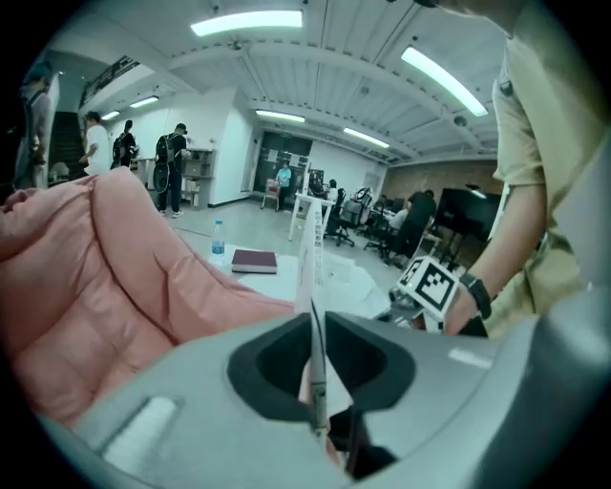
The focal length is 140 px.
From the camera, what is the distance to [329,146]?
13.869 feet

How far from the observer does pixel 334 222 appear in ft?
8.84

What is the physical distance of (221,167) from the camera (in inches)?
105.30

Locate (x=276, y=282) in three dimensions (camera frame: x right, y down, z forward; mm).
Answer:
(-159, 184, 643)

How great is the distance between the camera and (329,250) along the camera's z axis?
7.813 ft

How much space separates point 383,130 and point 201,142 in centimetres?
415.0

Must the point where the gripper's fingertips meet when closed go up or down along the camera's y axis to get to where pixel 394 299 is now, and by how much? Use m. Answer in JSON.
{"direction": "down", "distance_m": 0.057}

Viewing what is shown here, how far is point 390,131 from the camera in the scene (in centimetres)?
267.7

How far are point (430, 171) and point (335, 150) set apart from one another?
9.583 ft

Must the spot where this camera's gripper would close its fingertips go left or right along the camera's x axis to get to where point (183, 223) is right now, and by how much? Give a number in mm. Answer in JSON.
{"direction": "left", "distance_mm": 1985}

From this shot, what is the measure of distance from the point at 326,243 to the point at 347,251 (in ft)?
1.36

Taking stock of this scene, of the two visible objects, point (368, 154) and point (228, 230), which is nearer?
point (228, 230)

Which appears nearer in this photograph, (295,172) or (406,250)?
(406,250)

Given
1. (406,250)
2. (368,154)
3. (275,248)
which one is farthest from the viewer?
(368,154)

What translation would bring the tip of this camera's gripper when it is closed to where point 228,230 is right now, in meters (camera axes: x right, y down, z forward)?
(-1.274, -0.237, 1.931)

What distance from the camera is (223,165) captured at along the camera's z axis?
8.883ft

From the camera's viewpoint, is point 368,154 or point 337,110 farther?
point 368,154

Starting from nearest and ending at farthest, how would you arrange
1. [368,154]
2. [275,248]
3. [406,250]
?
[275,248] → [406,250] → [368,154]

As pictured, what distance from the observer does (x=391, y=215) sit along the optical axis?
3.50 metres

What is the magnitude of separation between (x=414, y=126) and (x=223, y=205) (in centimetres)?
459.9

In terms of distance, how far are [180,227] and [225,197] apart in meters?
1.78

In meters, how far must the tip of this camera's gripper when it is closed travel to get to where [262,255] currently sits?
0.69

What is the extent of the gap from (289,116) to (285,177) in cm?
157.8

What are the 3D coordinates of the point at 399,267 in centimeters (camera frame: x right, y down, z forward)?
(164.2, 47.2, 241.8)

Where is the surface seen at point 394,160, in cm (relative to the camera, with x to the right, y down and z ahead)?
(276.8, -270.4, 401.2)

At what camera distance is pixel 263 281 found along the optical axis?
0.62 meters

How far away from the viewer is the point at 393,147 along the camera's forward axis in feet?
10.14
